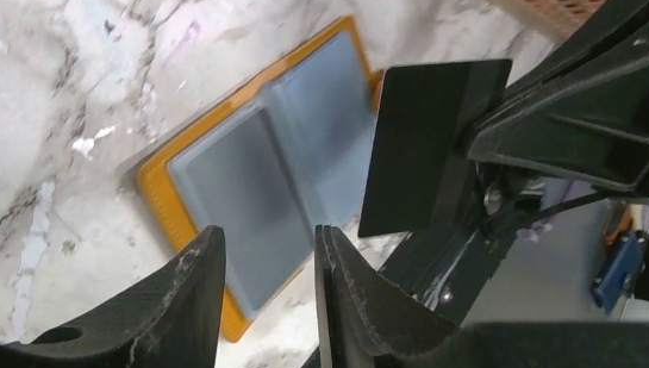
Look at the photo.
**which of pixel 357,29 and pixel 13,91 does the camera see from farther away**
pixel 357,29

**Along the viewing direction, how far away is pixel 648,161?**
22.1 centimeters

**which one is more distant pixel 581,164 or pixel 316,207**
pixel 316,207

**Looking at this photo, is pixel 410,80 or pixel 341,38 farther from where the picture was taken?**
pixel 341,38

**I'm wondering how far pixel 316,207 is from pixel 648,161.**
15.2 centimeters

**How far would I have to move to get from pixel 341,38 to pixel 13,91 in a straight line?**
16.2 centimeters

